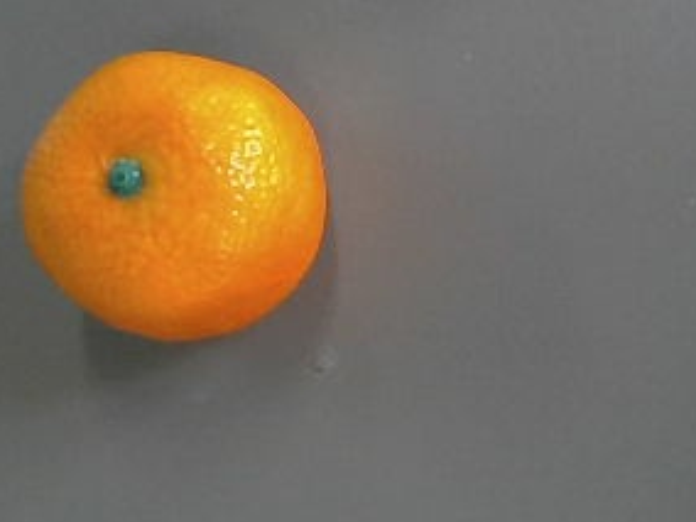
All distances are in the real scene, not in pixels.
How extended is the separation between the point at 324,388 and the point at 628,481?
8.2cm

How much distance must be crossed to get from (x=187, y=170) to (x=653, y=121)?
0.386 ft

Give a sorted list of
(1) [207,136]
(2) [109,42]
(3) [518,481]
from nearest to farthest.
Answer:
(1) [207,136]
(3) [518,481]
(2) [109,42]

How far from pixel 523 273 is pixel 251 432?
83 millimetres

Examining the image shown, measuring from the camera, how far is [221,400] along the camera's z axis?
31.3cm

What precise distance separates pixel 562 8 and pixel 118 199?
125 mm

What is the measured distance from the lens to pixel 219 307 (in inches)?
10.82

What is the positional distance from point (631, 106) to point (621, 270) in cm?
4.3

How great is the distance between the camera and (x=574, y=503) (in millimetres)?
279

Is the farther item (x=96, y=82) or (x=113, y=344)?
(x=113, y=344)

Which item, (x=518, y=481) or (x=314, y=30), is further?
(x=314, y=30)

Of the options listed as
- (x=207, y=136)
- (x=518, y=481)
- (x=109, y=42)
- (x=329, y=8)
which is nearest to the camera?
(x=207, y=136)

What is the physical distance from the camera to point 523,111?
29.6 cm

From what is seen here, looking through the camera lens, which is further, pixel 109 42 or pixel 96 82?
pixel 109 42

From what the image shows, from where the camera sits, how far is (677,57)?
0.285 m

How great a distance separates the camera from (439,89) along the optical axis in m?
0.305

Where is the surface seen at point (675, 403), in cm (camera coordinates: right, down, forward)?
(8.0, 3.5, 27.4)

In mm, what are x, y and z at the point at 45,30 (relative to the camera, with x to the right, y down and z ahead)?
(-89, -69, 347)

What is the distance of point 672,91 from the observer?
0.284 m

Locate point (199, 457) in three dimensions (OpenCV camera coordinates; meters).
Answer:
(-0.038, 0.051, 0.312)

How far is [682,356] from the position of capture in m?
0.275

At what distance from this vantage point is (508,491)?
28.5cm

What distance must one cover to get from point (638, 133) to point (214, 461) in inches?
5.54
